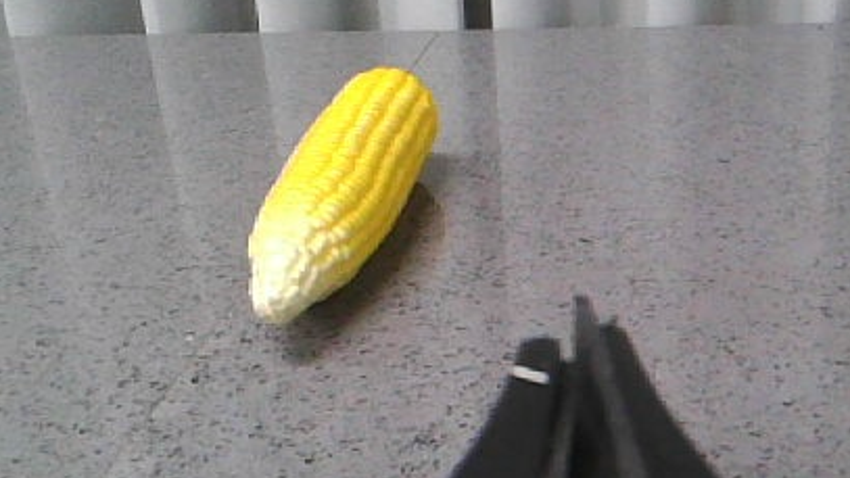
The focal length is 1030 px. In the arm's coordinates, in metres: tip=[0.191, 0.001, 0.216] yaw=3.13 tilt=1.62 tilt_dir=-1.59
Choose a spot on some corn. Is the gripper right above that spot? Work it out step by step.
Corn: at (341, 190)
Where the gripper would land: below the image
Offset right in the image: about -0.086 m
Offset up in the image: about 0.236 m
Image right, in the arm's axes = (cos(yaw), sin(yaw)) = (cos(3.13), sin(3.13)) = (-1.000, 0.012)
Image up, in the arm's axes = (-sin(yaw), cos(yaw)) = (-0.012, -1.000)
Move = offset right * image right + offset up * image up = -0.086 * (-1.000, 0.012) + 0.236 * (-0.012, -1.000) = (0.083, -0.237) m
New position = tip + move = (0.191, 0.001) + (0.083, -0.237) = (0.274, -0.236) m
Length of the move = sqrt(0.083^2 + (-0.237)^2) = 0.251 m
Lined up (within 0.02 m)? 0.251 >= 0.02, so no
